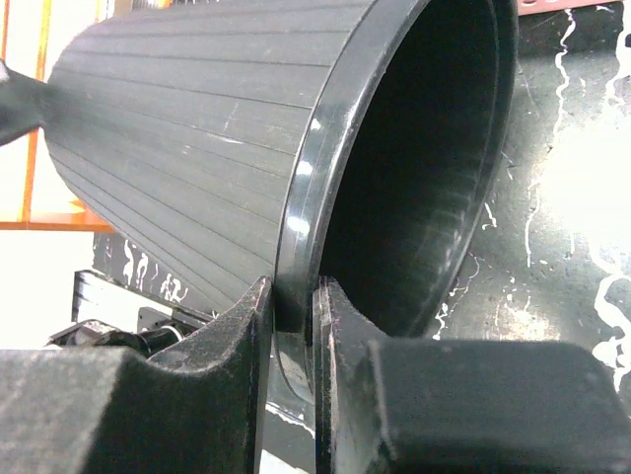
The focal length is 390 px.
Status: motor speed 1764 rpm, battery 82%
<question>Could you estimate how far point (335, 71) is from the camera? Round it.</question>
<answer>12 centimetres</answer>
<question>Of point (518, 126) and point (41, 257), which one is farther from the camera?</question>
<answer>point (41, 257)</answer>
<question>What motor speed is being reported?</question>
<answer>The reported motor speed is 1764 rpm.</answer>
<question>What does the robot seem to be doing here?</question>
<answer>It seems to be gripping something hollow by its rim, perhaps to move it.</answer>
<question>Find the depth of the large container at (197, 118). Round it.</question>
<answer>16 centimetres</answer>
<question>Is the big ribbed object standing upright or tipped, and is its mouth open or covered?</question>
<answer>Tipped, with its mouth open</answer>
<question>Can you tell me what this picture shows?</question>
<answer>Two dark gripper fingers hold the rim of a dark grey ribbed bin above a black surface with white marble-like veins, with some orange framing at the left.</answer>
